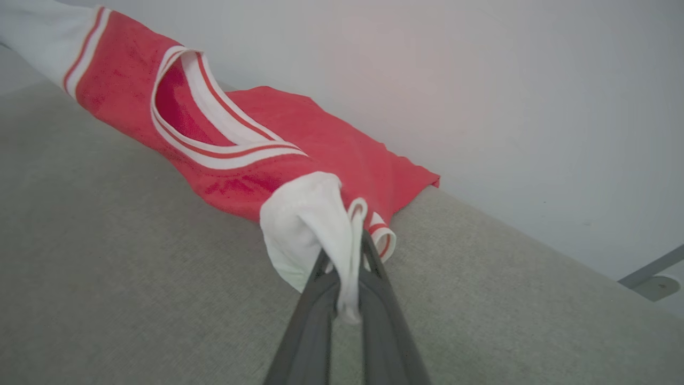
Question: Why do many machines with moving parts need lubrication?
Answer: Lubrication reduces friction and wear between parts that rub against each other.

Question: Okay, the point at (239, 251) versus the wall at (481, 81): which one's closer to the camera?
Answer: point at (239, 251)

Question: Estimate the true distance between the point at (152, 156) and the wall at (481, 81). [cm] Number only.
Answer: 42.1

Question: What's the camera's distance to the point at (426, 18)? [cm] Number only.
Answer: 33.1

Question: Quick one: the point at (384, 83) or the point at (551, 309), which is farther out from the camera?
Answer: point at (384, 83)

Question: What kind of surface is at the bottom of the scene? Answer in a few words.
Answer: A plain grey, slightly speckled surface

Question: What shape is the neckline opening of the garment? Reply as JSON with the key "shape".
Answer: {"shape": "elongated oval"}

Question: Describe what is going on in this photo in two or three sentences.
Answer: A gripper seen from its wrist camera is at a bunched white part of a red and white garment. The garment has striped trim and stretches away to the upper left, with part of it resting against a pale upright surface.

